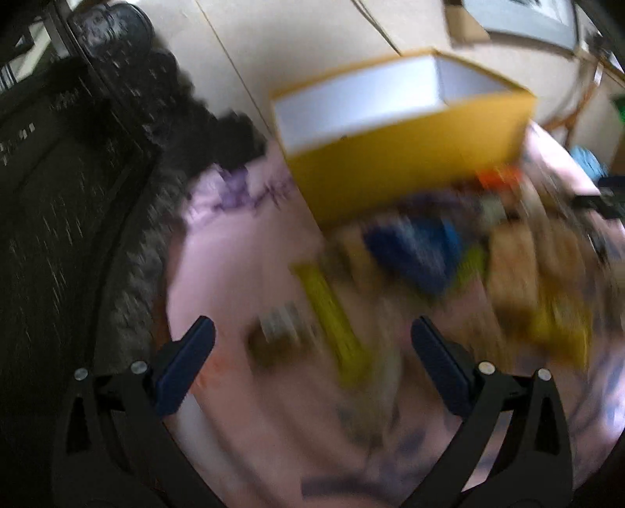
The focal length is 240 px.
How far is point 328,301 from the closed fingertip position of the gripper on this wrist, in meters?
0.097

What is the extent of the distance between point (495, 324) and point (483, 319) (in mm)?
13

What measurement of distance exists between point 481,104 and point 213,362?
0.402 metres

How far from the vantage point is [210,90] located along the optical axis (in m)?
0.373

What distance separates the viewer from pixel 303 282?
0.245 meters

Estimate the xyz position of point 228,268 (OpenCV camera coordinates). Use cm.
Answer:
(-11.5, 2.7, 31.6)

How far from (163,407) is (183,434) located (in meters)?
0.248

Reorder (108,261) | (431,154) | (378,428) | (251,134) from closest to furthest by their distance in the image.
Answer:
(378,428) < (431,154) < (108,261) < (251,134)

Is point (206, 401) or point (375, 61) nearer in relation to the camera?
point (206, 401)

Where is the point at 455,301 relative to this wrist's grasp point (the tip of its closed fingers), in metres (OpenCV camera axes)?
(0.106, 0.004, 0.022)

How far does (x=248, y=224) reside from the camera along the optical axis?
0.348 m

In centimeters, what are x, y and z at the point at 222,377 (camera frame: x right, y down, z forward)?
(-10.0, 14.4, 22.9)

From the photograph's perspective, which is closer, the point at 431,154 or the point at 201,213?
the point at 431,154

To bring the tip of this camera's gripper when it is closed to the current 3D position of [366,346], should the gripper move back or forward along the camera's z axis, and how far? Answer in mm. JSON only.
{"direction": "forward", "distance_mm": 74}

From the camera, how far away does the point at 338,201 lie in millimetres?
242

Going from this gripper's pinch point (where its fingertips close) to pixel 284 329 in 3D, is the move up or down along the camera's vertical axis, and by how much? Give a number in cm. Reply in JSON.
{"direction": "down", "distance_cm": 4.1}

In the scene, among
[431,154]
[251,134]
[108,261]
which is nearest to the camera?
[431,154]

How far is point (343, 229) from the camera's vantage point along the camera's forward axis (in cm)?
28.1

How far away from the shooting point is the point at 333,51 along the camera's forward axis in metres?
0.348

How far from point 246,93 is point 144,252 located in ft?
1.167

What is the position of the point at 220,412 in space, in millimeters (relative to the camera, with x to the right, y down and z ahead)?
(-101, 179, 204)

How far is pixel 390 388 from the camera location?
0.579ft

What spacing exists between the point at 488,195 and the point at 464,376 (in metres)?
0.213

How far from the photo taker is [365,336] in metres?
0.212

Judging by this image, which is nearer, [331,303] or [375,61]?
[331,303]

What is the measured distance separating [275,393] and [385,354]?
11.4 cm

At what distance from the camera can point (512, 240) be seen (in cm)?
15.8
